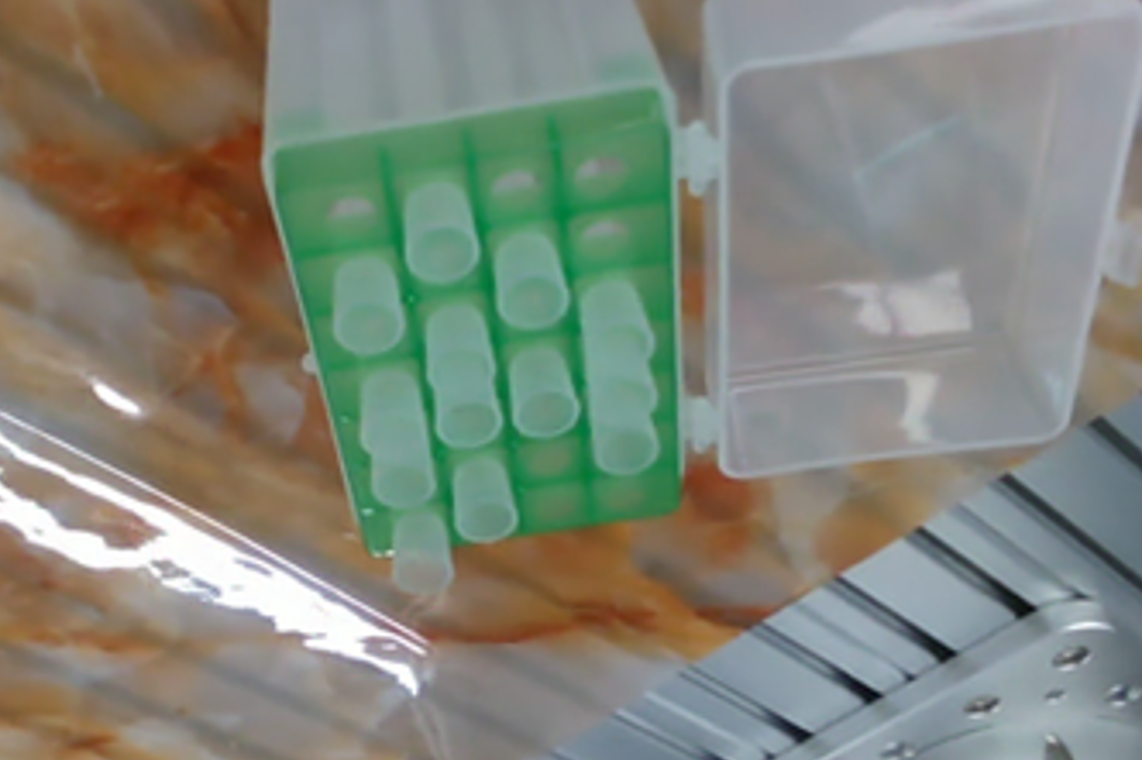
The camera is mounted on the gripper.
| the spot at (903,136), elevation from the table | 0.116m |
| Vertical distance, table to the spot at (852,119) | 0.115m |
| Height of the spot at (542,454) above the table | 0.139m |
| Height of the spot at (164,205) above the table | 0.000m |
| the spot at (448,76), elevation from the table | 0.118m |
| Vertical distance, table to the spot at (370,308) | 0.144m |
